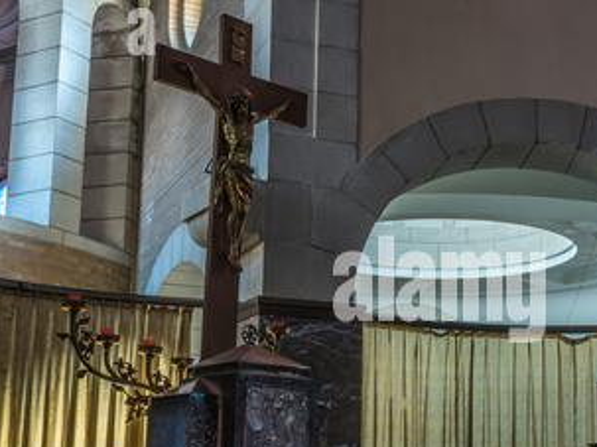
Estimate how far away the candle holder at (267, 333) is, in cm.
576.2
